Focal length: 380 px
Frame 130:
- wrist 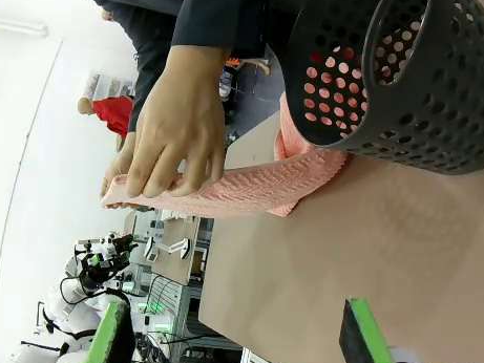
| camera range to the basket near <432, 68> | 264 mm |
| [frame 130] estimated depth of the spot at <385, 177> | 545 mm |
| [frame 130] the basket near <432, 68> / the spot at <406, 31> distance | 227 mm |
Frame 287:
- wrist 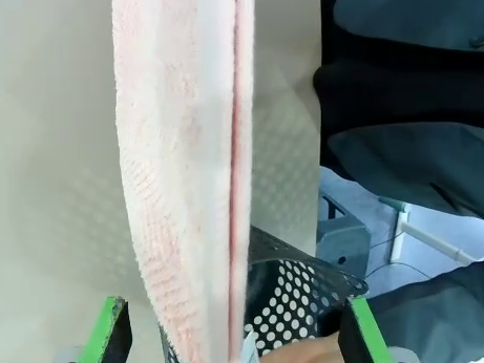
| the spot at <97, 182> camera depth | 486 mm |
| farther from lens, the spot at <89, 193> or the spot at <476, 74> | the spot at <89, 193> |
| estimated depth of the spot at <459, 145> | 383 mm |
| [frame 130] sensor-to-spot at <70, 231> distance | 4123 mm |
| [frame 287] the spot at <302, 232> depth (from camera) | 636 mm |
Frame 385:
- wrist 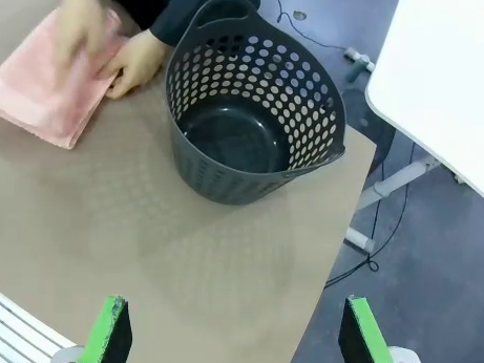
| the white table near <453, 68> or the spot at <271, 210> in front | the spot at <271, 210> |
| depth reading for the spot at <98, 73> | 618 mm |
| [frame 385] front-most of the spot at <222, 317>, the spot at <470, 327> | the spot at <222, 317> |
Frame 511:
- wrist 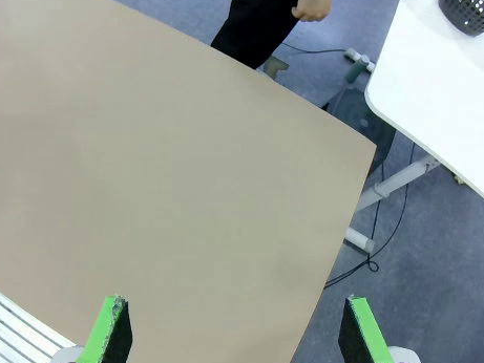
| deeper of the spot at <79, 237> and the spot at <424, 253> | the spot at <424, 253> |
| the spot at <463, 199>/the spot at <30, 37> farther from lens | the spot at <463, 199> |
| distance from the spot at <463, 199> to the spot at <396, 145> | 513 mm |
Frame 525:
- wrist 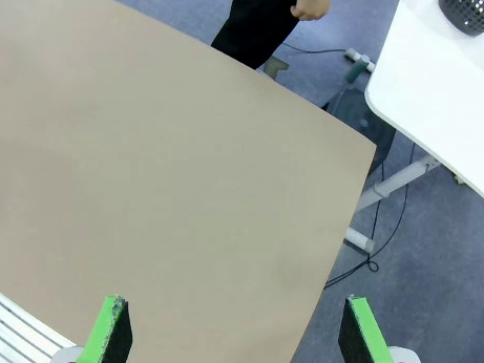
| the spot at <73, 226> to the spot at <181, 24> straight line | 1530 mm |
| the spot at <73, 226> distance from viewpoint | 565 mm |
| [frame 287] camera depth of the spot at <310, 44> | 556 mm |
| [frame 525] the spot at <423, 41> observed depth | 947 mm |
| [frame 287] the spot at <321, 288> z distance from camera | 493 mm |
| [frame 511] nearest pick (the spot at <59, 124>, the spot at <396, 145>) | the spot at <59, 124> |
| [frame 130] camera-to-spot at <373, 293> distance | 504 mm |
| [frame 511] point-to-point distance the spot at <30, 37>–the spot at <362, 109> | 1141 mm |
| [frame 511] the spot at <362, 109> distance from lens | 1377 mm |
